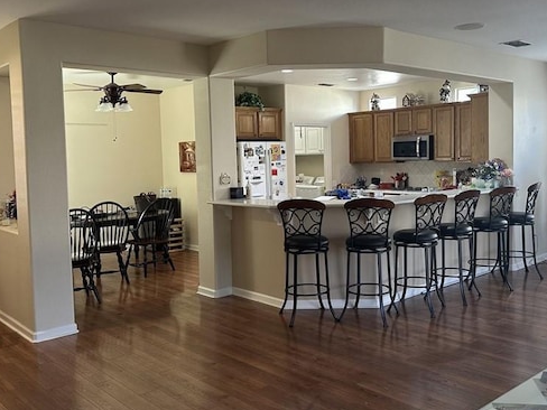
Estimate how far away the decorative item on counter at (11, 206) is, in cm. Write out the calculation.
Endpoints: (13, 190), (13, 219)
Physical size ≈ 27.7 cm
Size in pixels = 219 - 190 = 29 px
Focal length ≈ 540 px
Distance = focal length * physical size / size in pixels = 540 * 27.7 / 29 = 515.8 cm
